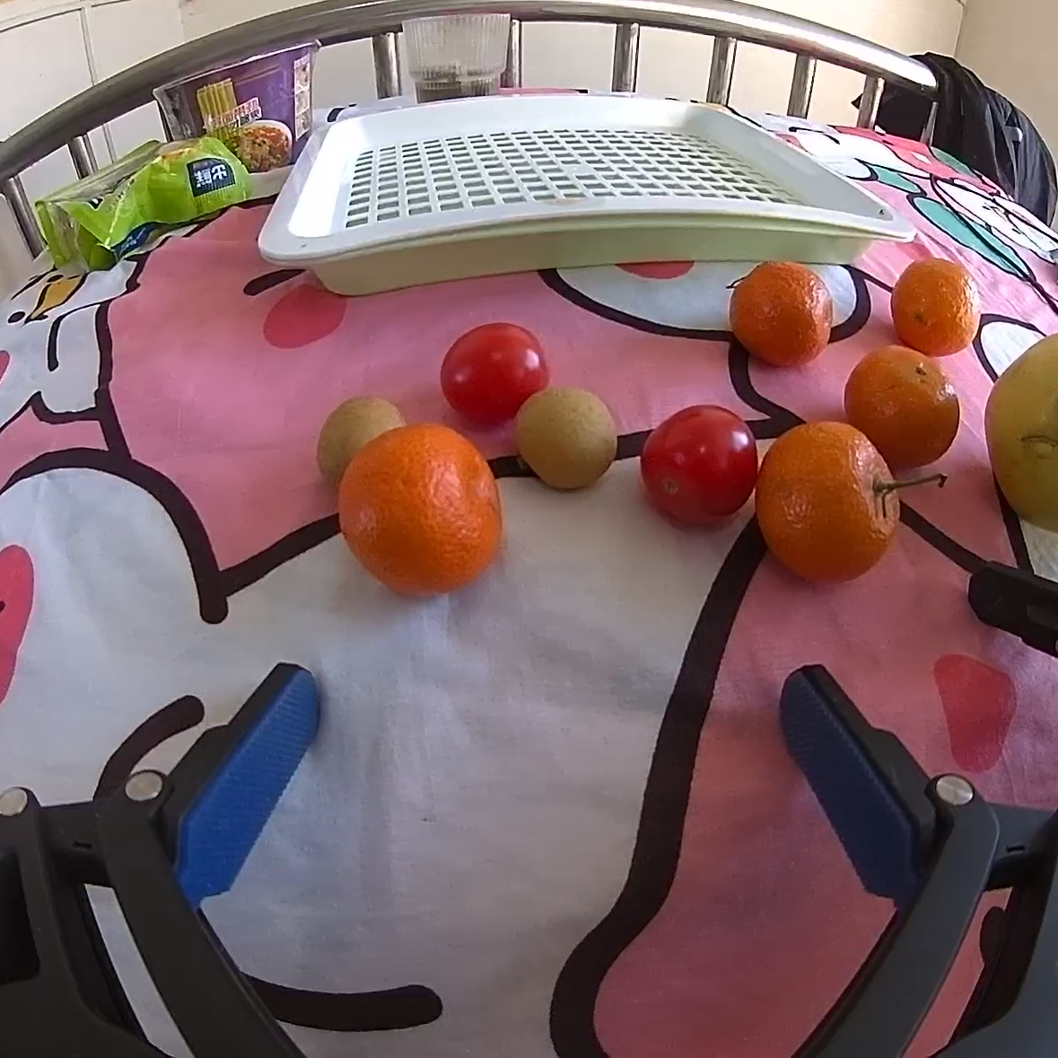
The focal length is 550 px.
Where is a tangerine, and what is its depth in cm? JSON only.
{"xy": [420, 509], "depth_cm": 10.3}
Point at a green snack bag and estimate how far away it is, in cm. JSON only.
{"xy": [145, 177], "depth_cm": 22.0}
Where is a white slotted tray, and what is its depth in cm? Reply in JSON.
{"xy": [430, 193], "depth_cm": 25.1}
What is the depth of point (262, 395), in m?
0.169
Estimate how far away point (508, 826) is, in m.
0.095
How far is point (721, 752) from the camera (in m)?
0.105
